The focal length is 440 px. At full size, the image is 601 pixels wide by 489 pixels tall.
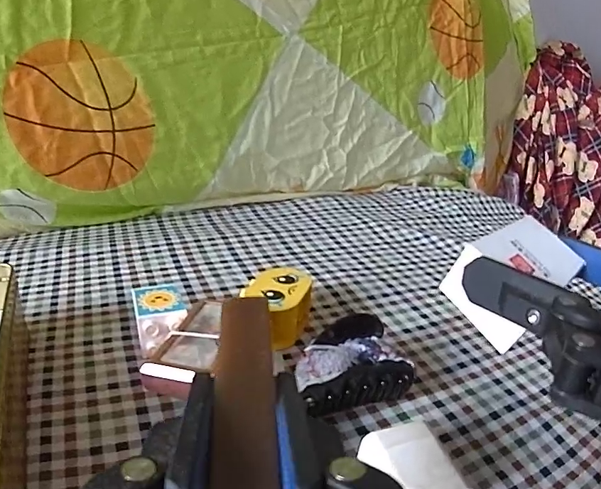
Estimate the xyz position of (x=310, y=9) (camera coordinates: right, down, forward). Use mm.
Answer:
(20, -279, 464)

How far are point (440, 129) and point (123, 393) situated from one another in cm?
58.8

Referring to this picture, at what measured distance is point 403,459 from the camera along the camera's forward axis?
17.2 cm

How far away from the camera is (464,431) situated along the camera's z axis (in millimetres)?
216

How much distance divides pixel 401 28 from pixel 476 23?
0.568 feet

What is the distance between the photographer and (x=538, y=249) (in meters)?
0.18

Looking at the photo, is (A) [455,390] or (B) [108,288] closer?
(A) [455,390]

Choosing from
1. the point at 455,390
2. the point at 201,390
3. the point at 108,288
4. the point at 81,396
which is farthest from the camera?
the point at 108,288

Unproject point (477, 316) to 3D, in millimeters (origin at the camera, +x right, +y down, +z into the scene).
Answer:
(72, 27, 162)

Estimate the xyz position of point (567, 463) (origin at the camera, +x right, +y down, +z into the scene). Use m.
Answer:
(0.157, 0.118, 0.190)

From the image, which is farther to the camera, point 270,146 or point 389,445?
point 270,146

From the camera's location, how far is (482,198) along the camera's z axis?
1.980 feet

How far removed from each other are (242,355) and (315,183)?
17.94 inches

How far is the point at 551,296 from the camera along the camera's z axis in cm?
12.6

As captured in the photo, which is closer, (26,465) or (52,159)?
(26,465)

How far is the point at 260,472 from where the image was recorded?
0.09m

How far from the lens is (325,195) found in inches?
22.60

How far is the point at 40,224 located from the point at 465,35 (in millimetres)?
653

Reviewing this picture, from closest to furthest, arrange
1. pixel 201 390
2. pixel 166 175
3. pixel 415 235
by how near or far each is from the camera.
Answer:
pixel 201 390 → pixel 166 175 → pixel 415 235

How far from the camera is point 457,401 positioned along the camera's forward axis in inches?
9.44

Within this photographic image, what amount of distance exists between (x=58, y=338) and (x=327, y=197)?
1.271 feet

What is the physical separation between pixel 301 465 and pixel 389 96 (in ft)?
1.85

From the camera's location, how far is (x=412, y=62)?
0.57 metres
